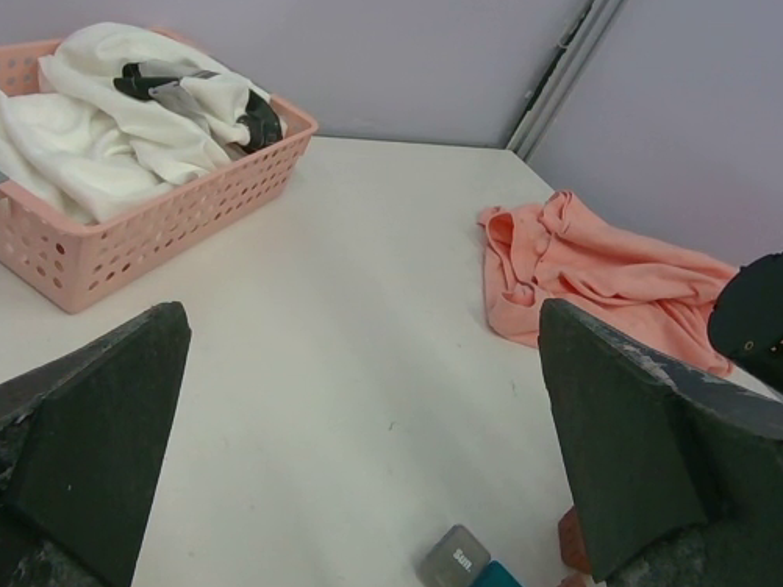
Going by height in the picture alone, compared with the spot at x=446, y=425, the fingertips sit higher.
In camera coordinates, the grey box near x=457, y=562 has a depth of 35.0 cm.
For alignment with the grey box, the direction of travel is right.
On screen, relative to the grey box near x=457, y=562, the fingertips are higher.
